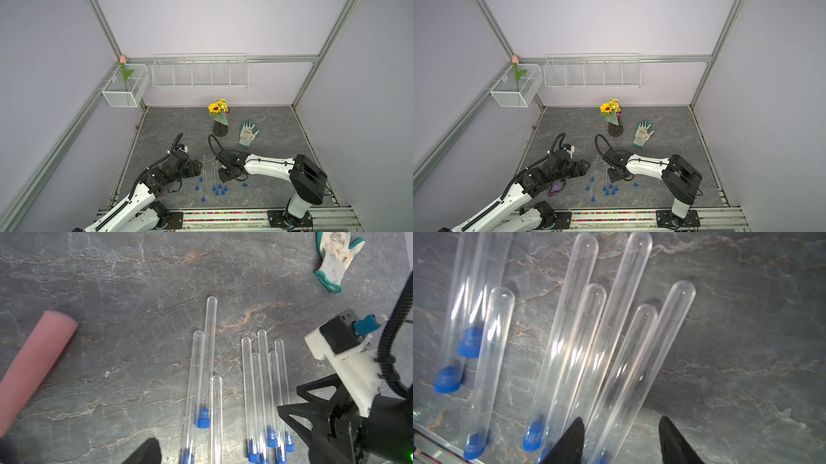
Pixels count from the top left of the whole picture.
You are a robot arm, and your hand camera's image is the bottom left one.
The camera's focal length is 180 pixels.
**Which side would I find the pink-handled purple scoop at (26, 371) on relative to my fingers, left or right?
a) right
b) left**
b) left

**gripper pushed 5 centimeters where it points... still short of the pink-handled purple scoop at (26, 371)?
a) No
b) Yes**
b) Yes

